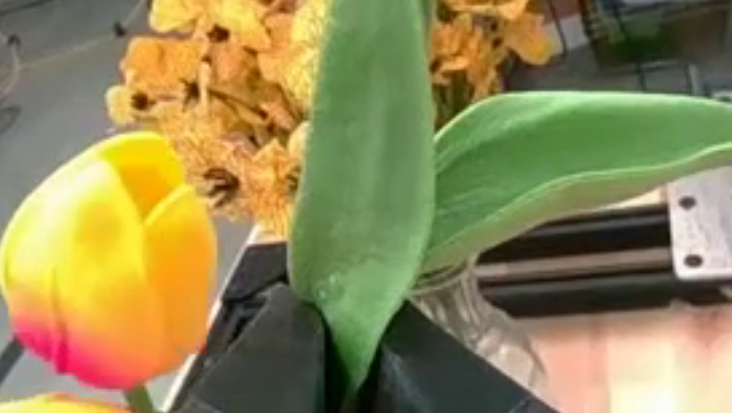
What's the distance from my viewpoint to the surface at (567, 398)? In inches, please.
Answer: About 19.1 inches from the camera.
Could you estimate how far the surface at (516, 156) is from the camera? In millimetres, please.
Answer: The surface at (516, 156) sits about 112 millimetres away.
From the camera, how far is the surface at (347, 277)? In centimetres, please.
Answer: About 9.5 centimetres from the camera.
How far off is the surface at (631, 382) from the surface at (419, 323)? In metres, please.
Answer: Estimated: 0.416 metres.
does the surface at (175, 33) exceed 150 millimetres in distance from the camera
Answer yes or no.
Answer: Yes
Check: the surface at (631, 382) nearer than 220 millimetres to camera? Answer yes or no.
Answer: No
